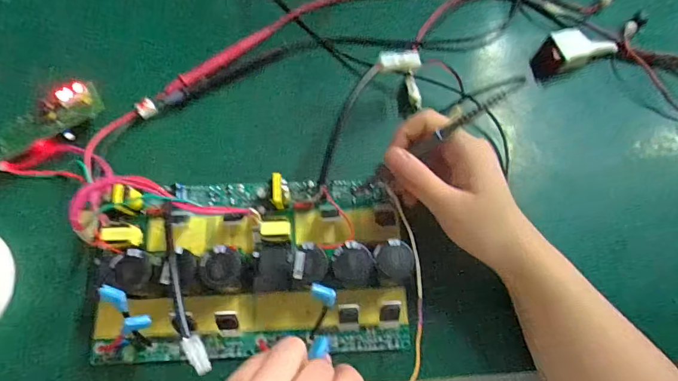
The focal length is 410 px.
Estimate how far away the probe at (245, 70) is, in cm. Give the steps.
Edge pixels: (159, 106), (311, 41)
Real size ~ 15.7 cm
Size in pixels = sqrt((311 - 159)**2 + (106 - 41)**2) = 165 px
Depth = focal length * real size / size in pixels = 410 * 15.7 / 165 = 39.0 cm
